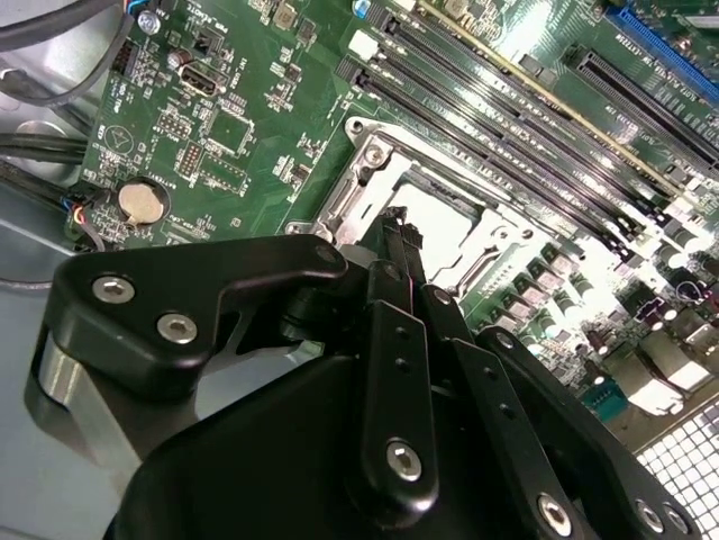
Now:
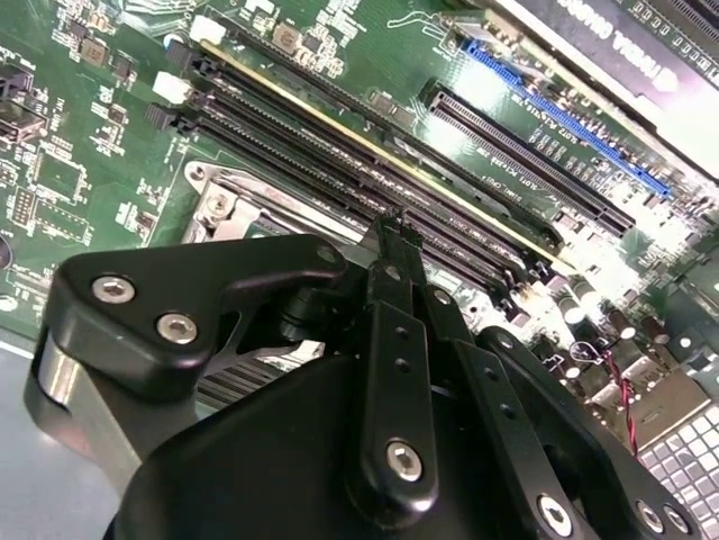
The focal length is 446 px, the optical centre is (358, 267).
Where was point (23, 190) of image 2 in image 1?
[193, 144]
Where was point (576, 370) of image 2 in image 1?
[673, 313]
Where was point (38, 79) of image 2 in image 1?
[228, 41]
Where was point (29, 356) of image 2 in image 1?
hidden
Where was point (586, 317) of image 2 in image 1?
[683, 265]
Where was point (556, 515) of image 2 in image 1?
on the gripper
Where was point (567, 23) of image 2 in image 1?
out of view
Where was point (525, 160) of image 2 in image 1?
[651, 115]
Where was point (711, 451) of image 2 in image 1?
out of view
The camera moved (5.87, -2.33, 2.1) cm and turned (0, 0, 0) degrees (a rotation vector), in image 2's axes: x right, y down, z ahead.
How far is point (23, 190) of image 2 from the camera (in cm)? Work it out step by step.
Same point in image 1: (193, 144)
Lens distortion: small
Corrected for the turn = (193, 144) rotated by (0, 0, 0) degrees = (193, 144)
Shift in x = 193 - 23 = 170 px
Pixels from centre = 193 - 358 = -165 px
Depth = (focal length · move right - pixels from centre · move ahead) / shift = (446 · 5.87 - (-165) · 2.1) / 170 = (2618.02 - (-346.5)) / 170 = 2964.52 / 170 = 17.4 cm
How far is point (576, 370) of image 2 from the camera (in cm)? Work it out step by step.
Same point in image 1: (673, 313)
Lens distortion: small
Corrected for the turn = (673, 313) rotated by (0, 0, 0) degrees = (673, 313)
Shift in x = 673 - 576 = 97 px
Pixels from centre = 673 - 358 = 315 px
Depth = (focal length · move right - pixels from centre · move ahead) / shift = (446 · 5.87 - 315 · 2.1) / 97 = (2618.02 - 661.5) / 97 = 1956.52 / 97 = 20.2 cm
